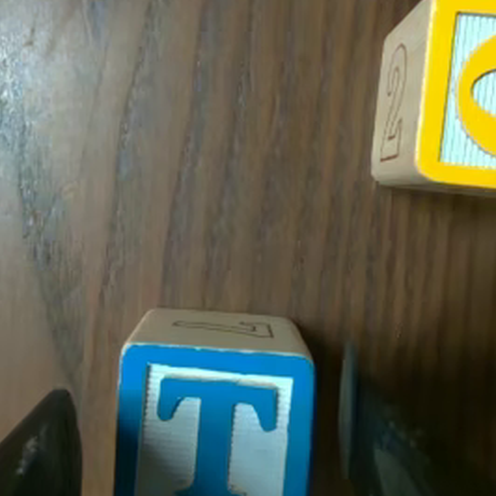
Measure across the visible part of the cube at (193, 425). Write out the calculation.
Physical span: about 2.8 cm
Edges: (117, 420), (311, 434)
Span in the image = sqrt((311 - 117)^2 + (434 - 420)^2) = 195 px
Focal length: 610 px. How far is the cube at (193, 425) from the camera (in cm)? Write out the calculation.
Distance = focal length * physical span / span in the image = 610 * 2.8 / 195 = 8.8 cm
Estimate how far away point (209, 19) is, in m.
0.12
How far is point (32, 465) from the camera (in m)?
0.07
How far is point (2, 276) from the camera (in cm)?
12.4
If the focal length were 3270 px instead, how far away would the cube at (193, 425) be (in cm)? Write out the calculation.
Distance = focal length * physical span / span in the image = 3270 * 2.8 / 195 = 47.0 cm
